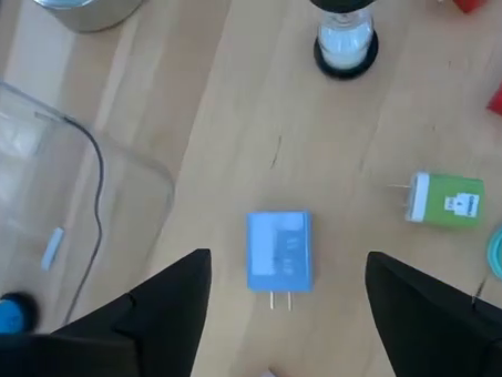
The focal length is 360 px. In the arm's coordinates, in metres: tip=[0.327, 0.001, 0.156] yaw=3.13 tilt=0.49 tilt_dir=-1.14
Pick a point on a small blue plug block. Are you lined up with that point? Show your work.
Small blue plug block: at (282, 250)
Going straight down, the gripper lands at: (317, 248)
Offset right in the image ≈ -0.022 m
Offset up in the image ≈ -0.001 m
Image right, in the arm's axes = (cos(yaw), sin(yaw)) = (cos(3.13), sin(3.13)) = (-1.000, 0.012)
Image up, in the arm's axes = (-sin(yaw), cos(yaw)) = (-0.012, -1.000)
Move = offset right × image right + offset up × image up = -0.022 × (-1.000, 0.012) + (-0.001) × (-0.012, -1.000) = (0.022, 0.001) m
New position = tip + move = (0.327, 0.001) + (0.022, 0.001) = (0.349, 0.002) m
Distance to move = √(0.022² + 0.001²) = 0.022 m
Lined up (within 0.02 m)? 0.022 ≥ 0.02, so no
